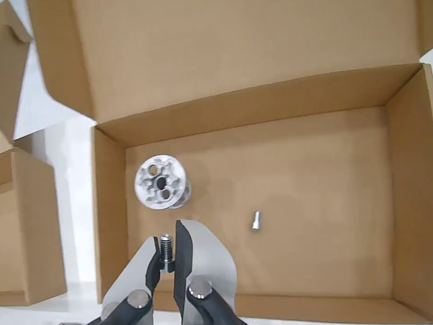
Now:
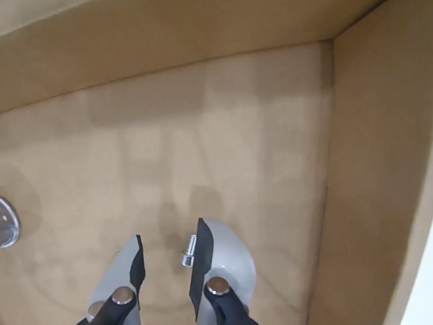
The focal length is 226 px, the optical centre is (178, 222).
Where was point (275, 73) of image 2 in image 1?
[357, 117]
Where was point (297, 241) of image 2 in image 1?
[379, 209]
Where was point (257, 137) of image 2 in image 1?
[349, 146]
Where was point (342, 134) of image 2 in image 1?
[397, 142]
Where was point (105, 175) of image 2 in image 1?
[257, 163]
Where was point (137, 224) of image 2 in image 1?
[271, 194]
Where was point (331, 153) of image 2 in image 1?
[393, 154]
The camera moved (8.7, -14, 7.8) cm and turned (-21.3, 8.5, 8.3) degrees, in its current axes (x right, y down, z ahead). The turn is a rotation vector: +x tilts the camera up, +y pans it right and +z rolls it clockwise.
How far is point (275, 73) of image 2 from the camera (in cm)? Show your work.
Match in image 1: (357, 117)
Lens distortion: too large to triangulate
Depth by eye: about 11.4 cm
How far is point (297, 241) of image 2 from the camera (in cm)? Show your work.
Match in image 1: (379, 209)
Lens distortion: too large to triangulate
Depth by eye: about 14.8 cm
